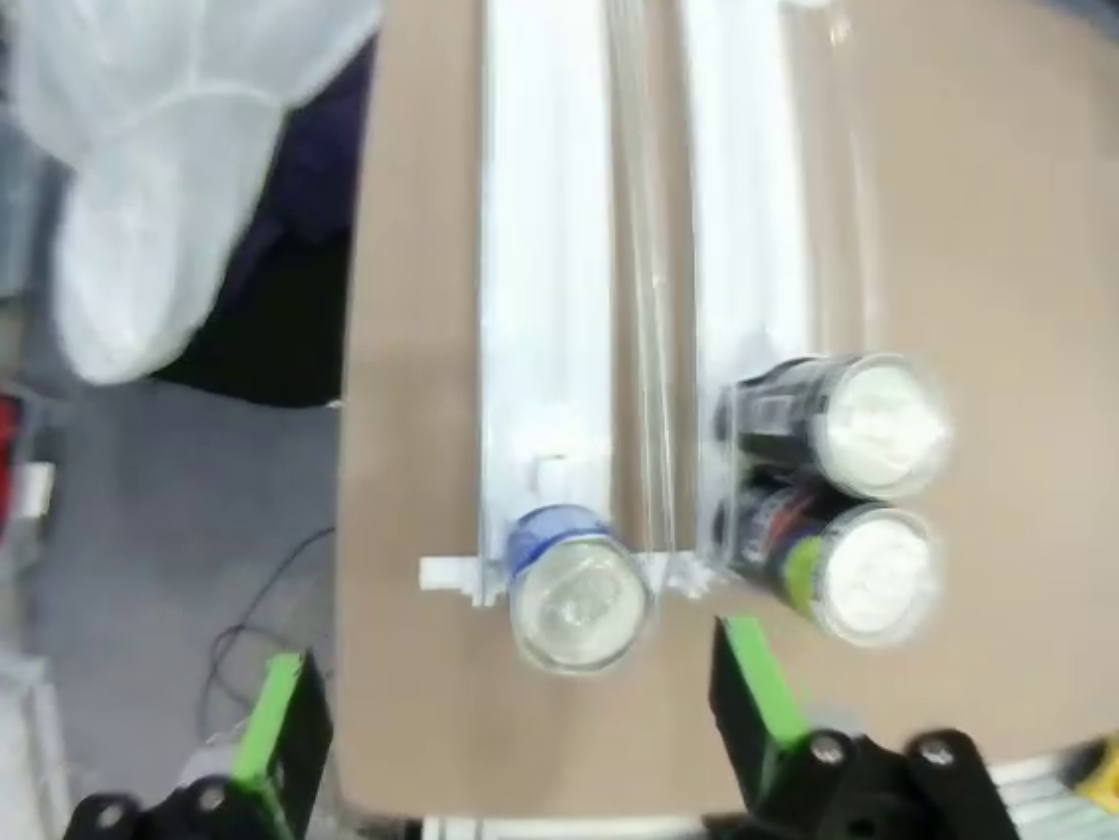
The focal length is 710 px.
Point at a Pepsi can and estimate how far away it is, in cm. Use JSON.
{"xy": [864, 568], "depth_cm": 24.4}
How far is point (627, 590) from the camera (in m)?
0.246
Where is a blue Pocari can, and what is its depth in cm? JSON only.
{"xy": [580, 594], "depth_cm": 24.6}
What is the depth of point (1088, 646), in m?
0.401
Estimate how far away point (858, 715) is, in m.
0.398
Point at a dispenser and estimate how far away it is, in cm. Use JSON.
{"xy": [542, 235], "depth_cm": 37.9}
